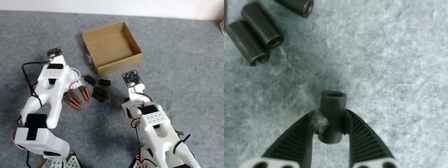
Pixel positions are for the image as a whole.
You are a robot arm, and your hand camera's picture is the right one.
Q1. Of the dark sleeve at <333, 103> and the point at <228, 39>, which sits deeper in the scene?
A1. point at <228, 39>

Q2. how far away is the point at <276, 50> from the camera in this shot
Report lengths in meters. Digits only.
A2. 0.139

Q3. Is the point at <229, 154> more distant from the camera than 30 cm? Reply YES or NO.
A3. NO

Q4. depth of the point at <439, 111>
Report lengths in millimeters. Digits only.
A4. 144

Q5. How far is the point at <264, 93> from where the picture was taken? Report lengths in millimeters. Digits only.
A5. 138

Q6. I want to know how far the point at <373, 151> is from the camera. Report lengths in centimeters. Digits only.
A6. 8.4

